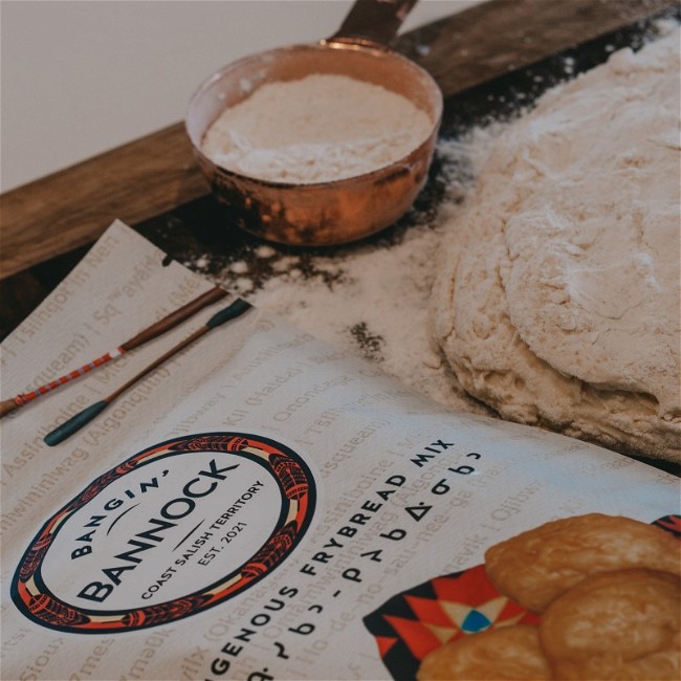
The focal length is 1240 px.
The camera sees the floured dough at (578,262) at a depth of 45.2 cm.
